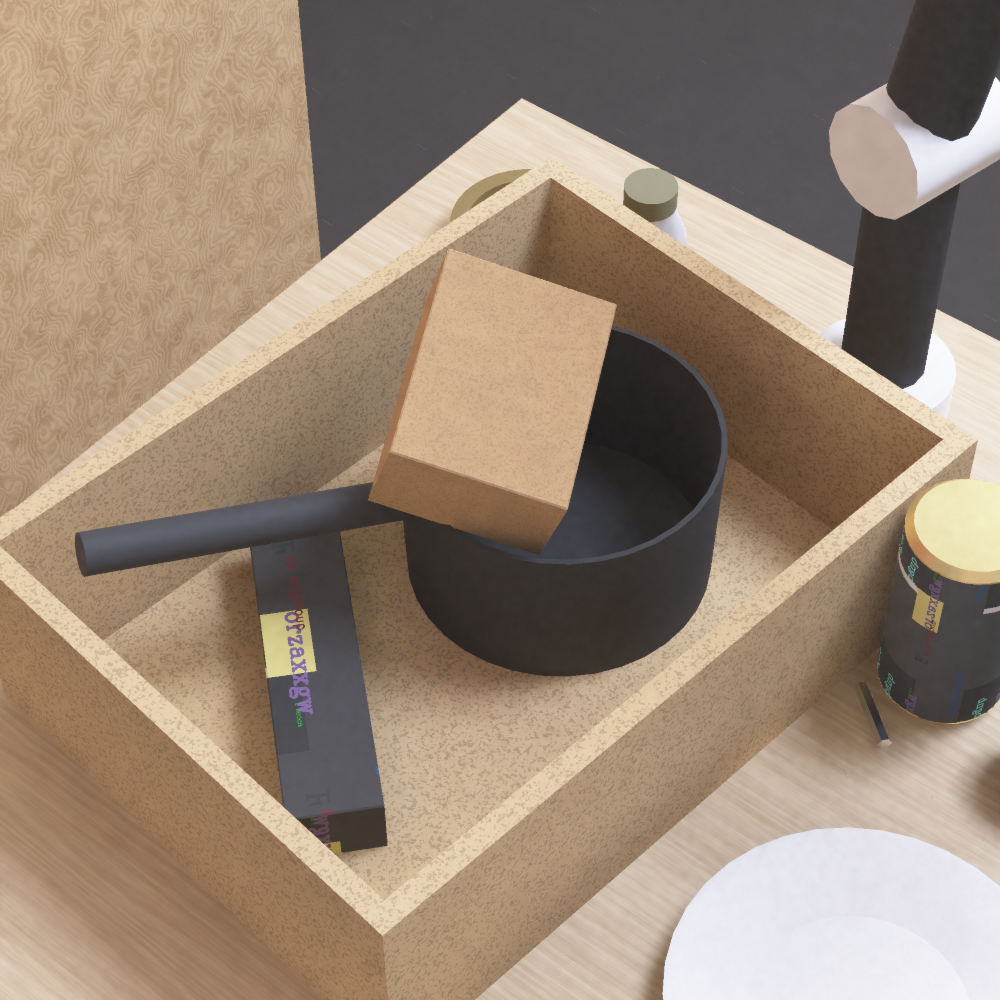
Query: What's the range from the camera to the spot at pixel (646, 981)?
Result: 107.9 cm
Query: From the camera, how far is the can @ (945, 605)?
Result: 110.1 cm
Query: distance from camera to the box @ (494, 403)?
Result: 111.0 cm
